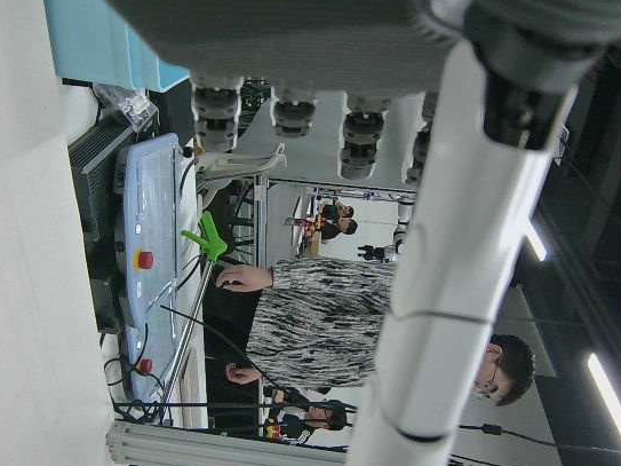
Question: Ranking point (94, 241) and point (280, 13) by distance from the camera, which comes out farther?
Answer: point (94, 241)

Question: Ranking point (297, 261) and point (431, 439) by distance from the camera, which comes out farther?
Answer: point (297, 261)

Question: Ranking point (443, 187) and point (132, 443) by distance from the camera, which comes out farther?
Answer: point (132, 443)

Question: Camera distance of point (479, 104)?
Answer: 85 mm

